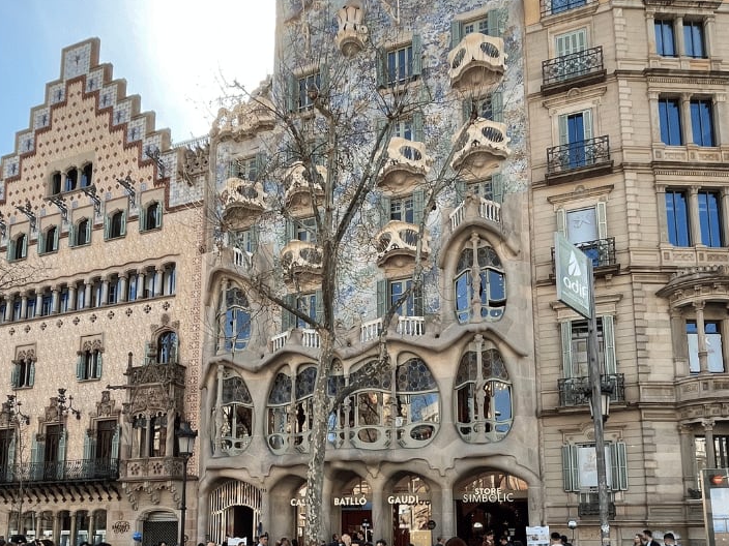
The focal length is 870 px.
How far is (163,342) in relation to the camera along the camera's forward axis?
35.2 metres

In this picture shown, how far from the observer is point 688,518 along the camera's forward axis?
24.1 m

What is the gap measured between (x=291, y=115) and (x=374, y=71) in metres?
15.5

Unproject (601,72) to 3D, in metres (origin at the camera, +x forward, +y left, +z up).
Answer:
(27.96, -7.66, 6.48)

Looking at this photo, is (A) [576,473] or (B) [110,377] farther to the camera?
(B) [110,377]

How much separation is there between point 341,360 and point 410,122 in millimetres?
9183

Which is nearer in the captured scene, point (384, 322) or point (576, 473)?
point (384, 322)

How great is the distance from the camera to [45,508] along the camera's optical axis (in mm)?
35821

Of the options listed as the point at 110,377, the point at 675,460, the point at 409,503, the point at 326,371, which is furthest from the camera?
the point at 110,377

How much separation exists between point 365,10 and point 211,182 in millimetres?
9314

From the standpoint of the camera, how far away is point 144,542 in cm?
3317

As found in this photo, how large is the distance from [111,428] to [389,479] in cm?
1298

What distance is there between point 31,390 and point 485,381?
69.3 ft

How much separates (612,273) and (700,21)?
9.62 metres

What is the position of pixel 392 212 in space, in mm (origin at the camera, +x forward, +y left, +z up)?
(31552, -1042, 2203)

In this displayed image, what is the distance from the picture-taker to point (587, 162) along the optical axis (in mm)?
27726

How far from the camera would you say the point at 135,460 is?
33245 mm

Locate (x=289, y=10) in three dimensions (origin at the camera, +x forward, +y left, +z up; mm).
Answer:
(37441, 3213, 11255)

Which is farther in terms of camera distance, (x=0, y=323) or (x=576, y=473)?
(x=0, y=323)

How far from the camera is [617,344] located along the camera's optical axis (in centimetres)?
2599

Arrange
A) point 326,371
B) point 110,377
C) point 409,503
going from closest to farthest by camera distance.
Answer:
point 326,371 < point 409,503 < point 110,377

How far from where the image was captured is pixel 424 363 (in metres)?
28.5

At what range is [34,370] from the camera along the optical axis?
38085 millimetres
